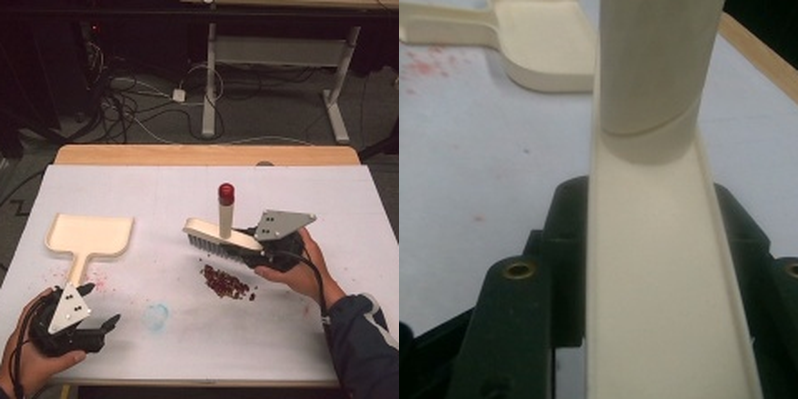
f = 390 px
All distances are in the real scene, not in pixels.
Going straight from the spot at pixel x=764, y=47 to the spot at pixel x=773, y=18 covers 96 cm.
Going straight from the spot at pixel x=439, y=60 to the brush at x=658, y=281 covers 30 cm.
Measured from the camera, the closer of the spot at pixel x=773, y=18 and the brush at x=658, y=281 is the brush at x=658, y=281.
